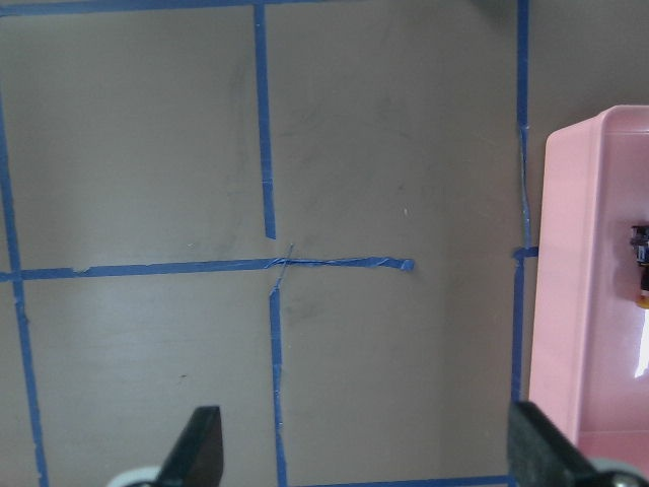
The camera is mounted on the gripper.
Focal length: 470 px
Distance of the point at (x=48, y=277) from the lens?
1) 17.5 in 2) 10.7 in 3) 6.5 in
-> 1)
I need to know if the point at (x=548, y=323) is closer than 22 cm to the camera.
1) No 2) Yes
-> 1)
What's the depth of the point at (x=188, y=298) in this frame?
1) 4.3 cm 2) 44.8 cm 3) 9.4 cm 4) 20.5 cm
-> 2)
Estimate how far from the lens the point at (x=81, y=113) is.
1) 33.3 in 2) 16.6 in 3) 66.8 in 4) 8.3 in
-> 2)
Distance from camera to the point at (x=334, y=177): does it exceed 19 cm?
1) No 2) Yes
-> 2)
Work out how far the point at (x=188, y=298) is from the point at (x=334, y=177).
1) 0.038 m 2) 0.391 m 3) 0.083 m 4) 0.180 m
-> 4)
